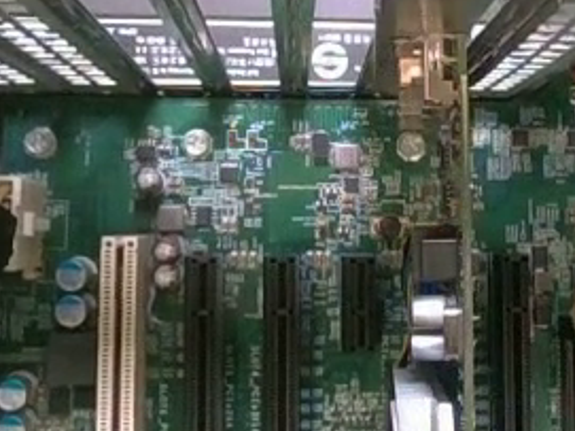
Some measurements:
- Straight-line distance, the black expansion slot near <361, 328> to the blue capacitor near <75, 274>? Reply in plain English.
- About 76 millimetres, straight-line.
